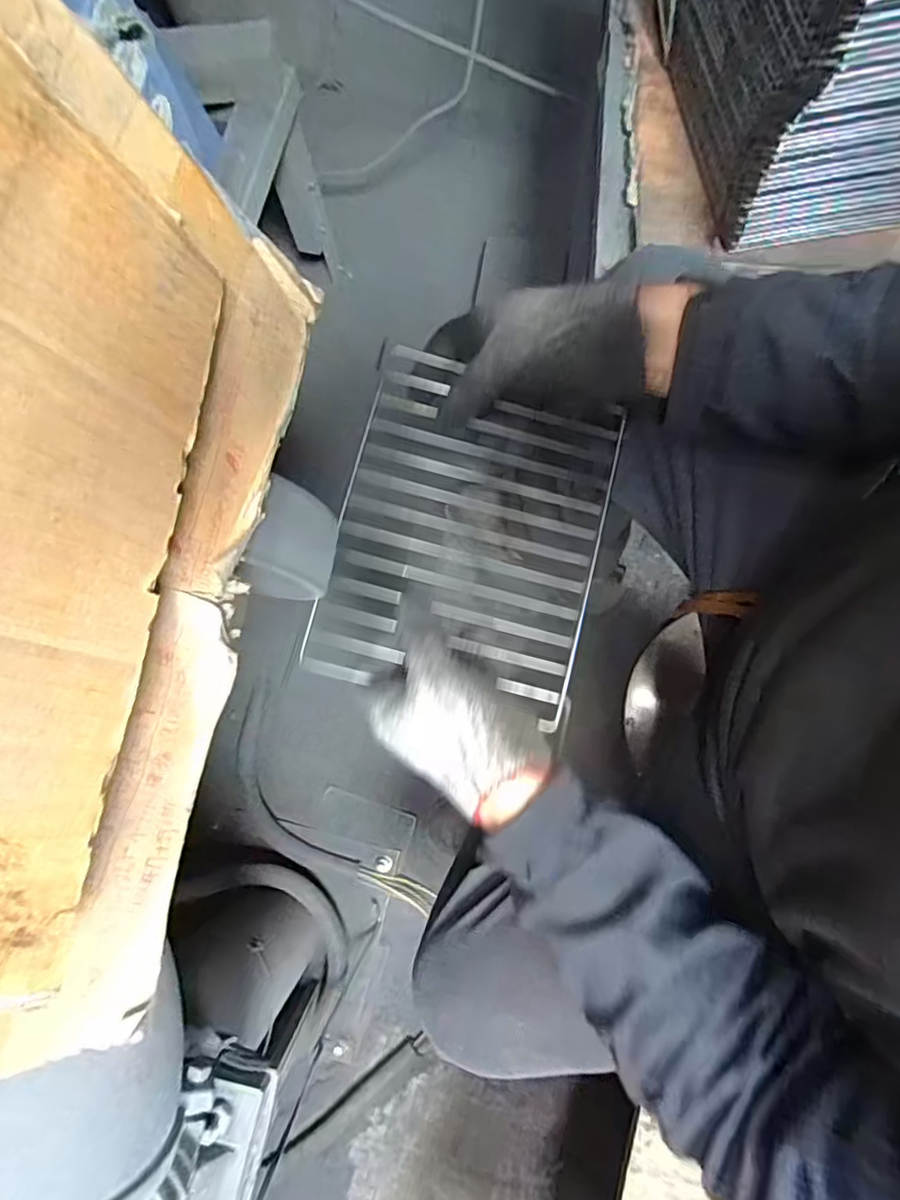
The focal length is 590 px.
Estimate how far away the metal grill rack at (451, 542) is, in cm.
42.8
